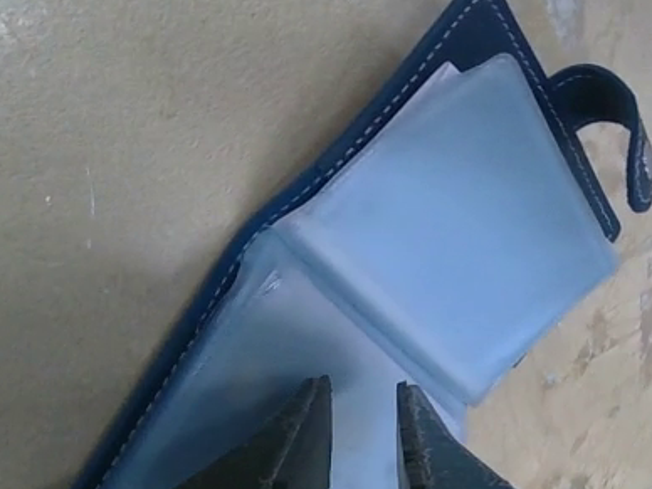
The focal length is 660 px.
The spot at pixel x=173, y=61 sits 130 mm from the camera.
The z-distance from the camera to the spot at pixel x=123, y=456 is 130 mm.
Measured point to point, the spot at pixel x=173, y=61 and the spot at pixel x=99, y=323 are 52 mm apart.
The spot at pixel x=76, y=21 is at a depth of 119 mm.
